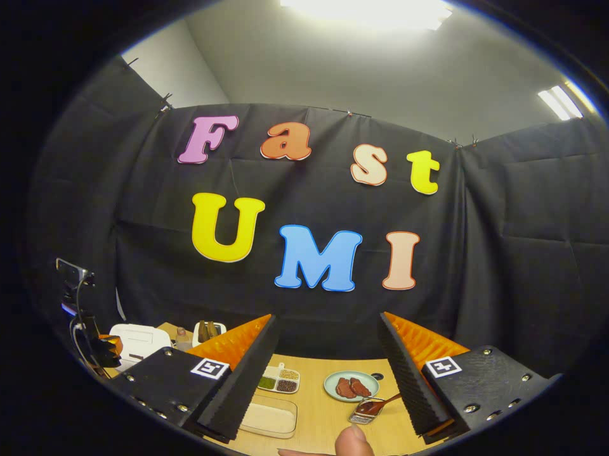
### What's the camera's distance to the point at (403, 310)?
32.3 inches or so.

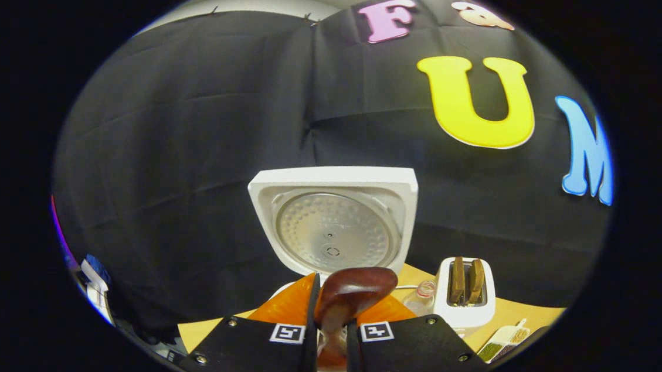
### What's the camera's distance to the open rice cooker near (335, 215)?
9.9 inches or so.

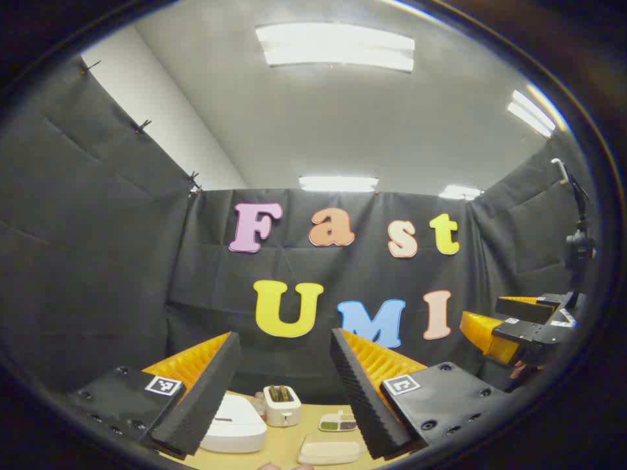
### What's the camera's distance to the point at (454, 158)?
91.5 inches or so.

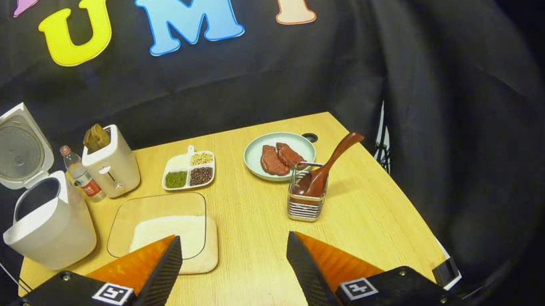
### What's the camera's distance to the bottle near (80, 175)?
16.3 inches or so.

